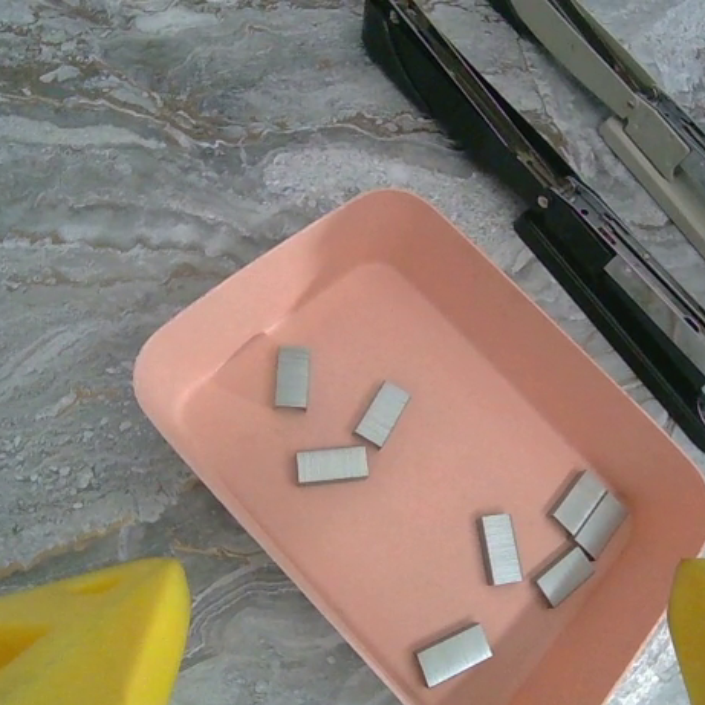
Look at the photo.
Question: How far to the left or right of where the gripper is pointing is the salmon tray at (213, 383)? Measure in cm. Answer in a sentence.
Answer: Measured left/right from the fingertips, the salmon tray at (213, 383) sits 8.3 cm to the left.

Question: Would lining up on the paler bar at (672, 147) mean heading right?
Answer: Yes

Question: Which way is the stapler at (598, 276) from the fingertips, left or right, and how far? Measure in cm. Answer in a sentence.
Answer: The sideways correction needed to align the end effector with the stapler at (598, 276) is 8.0 cm to the right.

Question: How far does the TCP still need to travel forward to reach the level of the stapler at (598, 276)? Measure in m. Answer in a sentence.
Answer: For the fingertips to be even with the stapler at (598, 276), the arm must advance 0.206 m.

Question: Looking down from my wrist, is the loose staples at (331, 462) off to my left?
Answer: Yes

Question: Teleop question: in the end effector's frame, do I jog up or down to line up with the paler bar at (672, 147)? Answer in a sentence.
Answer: In the gripper's own frame, pointing straight at the paler bar at (672, 147) requires the gripper to move up.

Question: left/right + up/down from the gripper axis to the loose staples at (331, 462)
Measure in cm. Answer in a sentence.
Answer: To center the loose staples at (331, 462) on the tool axis, the gripper moves 3.6 cm to the left and 5.8 cm down.

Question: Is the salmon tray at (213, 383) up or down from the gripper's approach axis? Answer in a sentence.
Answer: In the gripper frame, pointing straight at the salmon tray at (213, 383) requires the gripper to move down.

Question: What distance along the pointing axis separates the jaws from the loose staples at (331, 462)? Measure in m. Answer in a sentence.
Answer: Only counting the approach direction, the loose staples at (331, 462) is forward of the fingertip plane by 0.120 m.

